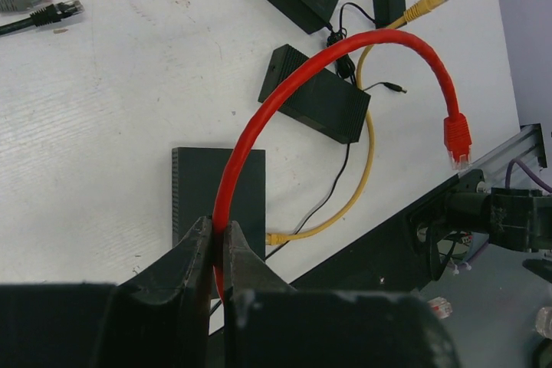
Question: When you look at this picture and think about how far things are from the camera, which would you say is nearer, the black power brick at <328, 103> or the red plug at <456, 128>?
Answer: the red plug

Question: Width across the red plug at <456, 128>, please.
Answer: 1.6cm

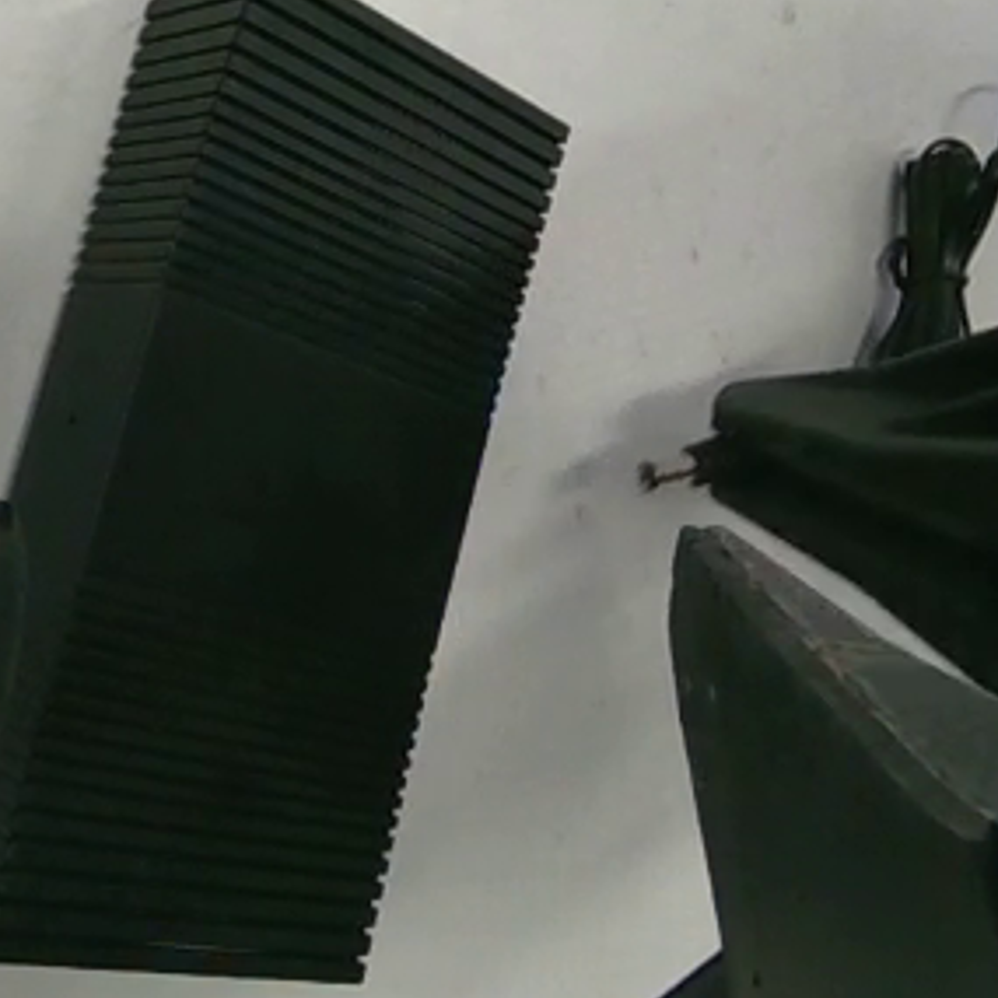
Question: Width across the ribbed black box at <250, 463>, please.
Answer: 6.7cm

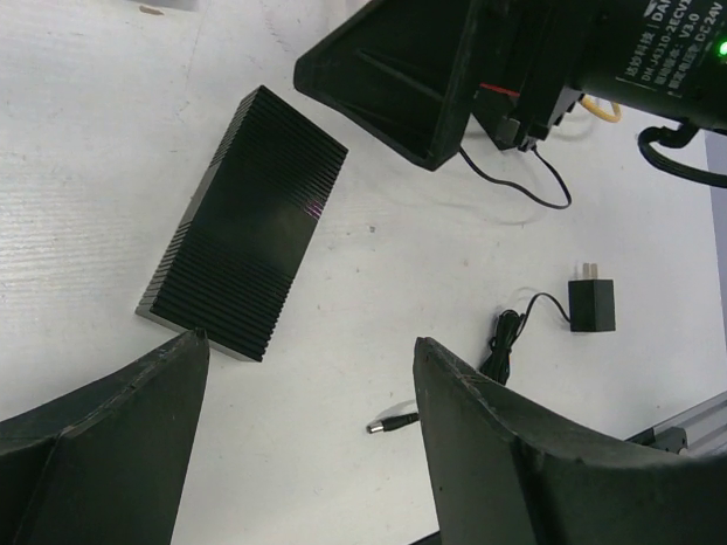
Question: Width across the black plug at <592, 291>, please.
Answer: 4.1cm

